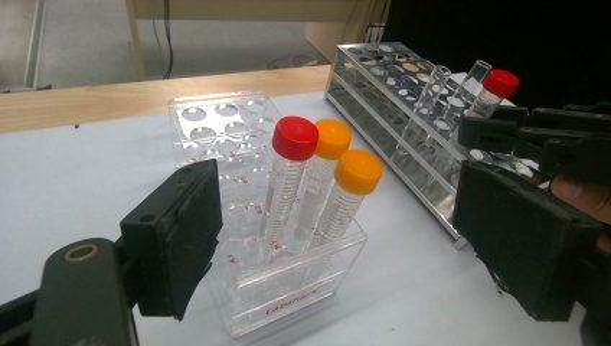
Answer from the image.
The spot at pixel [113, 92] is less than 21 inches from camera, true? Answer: Yes.
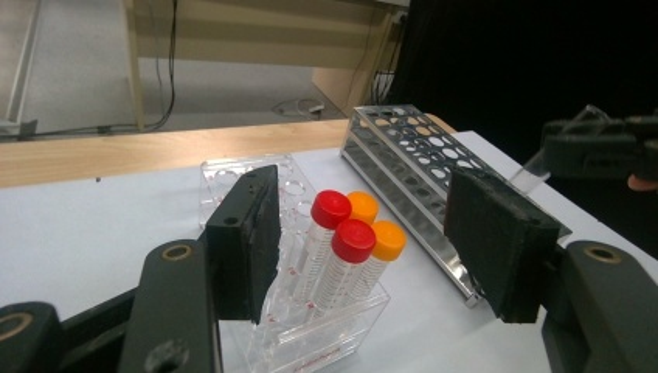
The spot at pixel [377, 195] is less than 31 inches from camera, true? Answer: Yes.
